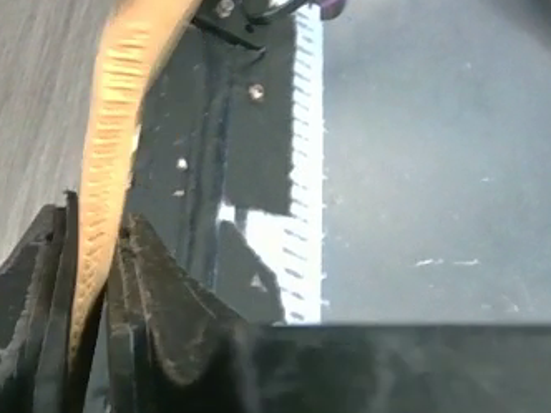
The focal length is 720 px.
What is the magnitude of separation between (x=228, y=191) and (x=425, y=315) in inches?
5.61

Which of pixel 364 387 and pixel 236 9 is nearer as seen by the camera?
pixel 364 387

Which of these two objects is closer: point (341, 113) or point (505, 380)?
point (505, 380)

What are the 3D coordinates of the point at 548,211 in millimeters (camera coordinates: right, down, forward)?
(190, 1, 575)

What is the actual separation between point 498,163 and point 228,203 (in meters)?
0.257

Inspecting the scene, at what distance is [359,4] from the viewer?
1.728ft

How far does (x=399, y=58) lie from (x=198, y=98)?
0.633 ft

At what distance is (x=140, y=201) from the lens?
0.344 m

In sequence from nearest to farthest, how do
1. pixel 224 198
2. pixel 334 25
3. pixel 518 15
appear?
pixel 224 198 → pixel 334 25 → pixel 518 15

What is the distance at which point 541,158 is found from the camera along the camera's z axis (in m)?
0.599

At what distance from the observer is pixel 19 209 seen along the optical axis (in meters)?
0.299

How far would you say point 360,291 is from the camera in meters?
0.417

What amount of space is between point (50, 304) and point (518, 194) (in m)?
0.506

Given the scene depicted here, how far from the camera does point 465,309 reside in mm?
470

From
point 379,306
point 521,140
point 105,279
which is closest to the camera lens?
point 105,279

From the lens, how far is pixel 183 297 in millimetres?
95

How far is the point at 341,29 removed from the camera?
0.501 meters

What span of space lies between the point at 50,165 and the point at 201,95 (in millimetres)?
108

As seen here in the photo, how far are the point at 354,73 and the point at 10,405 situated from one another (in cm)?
46.0

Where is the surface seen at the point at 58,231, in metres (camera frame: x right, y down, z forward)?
(-0.037, 0.005, 0.120)

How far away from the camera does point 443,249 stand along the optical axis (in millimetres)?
478

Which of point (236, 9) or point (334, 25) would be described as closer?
point (236, 9)

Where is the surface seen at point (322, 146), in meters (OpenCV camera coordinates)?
(0.026, -0.036, 0.442)
